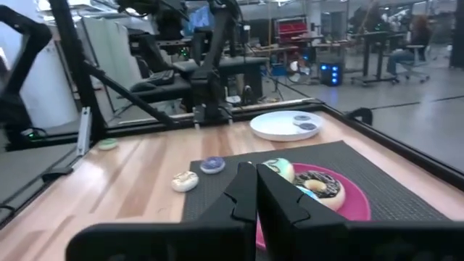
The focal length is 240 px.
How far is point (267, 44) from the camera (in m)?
3.597
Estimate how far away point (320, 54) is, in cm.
374.2
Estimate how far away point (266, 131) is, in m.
0.612
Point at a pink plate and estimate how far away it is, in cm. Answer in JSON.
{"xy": [355, 209], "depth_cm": 31.4}
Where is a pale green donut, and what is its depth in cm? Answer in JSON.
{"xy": [278, 164], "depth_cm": 36.8}
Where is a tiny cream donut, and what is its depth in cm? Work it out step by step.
Pixel: (184, 182)
Opposite edges: (172, 181), (198, 181)
Span in pixels = 198 − 172 = 26 px
Physical span ≈ 4.7 cm
Distance = focal length × physical span ÷ span in pixels = 240 × 4.7 ÷ 26 = 43.4 cm
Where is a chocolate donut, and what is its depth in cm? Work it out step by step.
Pixel: (317, 181)
Opposite edges: (301, 172), (344, 201)
Span in pixels = √((344 − 301)² + (201 − 172)²) = 52 px
Physical span ≈ 7.6 cm
Distance = focal length × physical span ÷ span in pixels = 240 × 7.6 ÷ 52 = 35.1 cm
